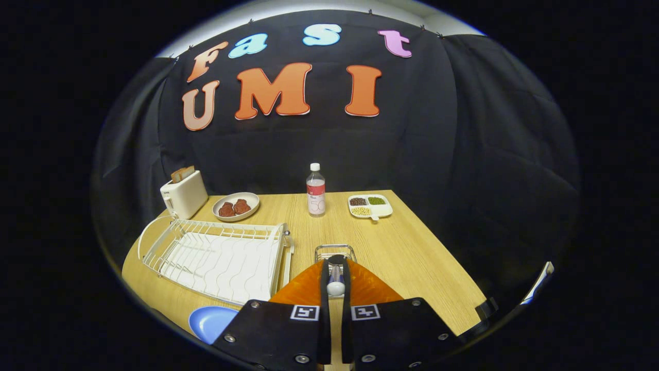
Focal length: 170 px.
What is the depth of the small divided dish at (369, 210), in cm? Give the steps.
Actual size ≈ 15.2 cm
Opposite edges: (348, 207), (391, 207)
Size in pixels = 391 - 348 = 43 px
Depth = focal length * actual size / size in pixels = 170 * 15.2 / 43 = 60.1 cm
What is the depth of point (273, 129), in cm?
63.4
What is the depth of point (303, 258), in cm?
36.9
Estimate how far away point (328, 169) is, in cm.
73.6
